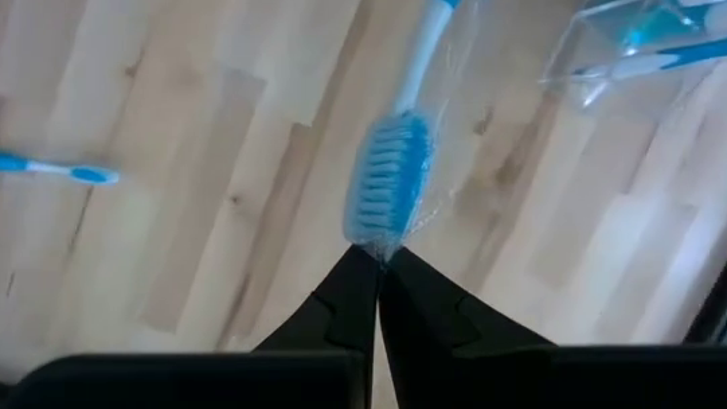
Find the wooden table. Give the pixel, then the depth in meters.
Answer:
(116, 70), 0.301 meters

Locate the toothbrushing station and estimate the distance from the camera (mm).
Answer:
(661, 23), 291 mm

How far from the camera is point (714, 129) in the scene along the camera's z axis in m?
0.39

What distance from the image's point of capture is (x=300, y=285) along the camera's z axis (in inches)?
14.19

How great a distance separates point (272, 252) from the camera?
350mm

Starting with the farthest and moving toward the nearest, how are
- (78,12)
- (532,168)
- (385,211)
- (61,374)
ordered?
(532,168), (78,12), (385,211), (61,374)

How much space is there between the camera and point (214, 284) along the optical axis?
1.144ft

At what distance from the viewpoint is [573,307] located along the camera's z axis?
40.7 cm

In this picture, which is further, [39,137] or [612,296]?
[612,296]

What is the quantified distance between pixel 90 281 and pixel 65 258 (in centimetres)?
2.6

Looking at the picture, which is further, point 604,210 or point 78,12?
point 604,210

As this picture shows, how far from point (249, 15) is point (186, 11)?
0.146 feet

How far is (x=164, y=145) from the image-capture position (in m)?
0.32

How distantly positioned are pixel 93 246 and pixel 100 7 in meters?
0.18

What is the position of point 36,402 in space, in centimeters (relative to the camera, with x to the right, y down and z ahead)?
(-2.7, 1.6, 3.5)

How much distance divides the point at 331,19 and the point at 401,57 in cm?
6.0

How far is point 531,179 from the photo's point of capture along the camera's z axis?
1.221 feet

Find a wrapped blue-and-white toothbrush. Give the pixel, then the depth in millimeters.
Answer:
(414, 124), 99 millimeters

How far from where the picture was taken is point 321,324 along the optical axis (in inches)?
2.59

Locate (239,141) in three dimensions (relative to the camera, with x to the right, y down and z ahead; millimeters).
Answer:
(-94, -47, 326)
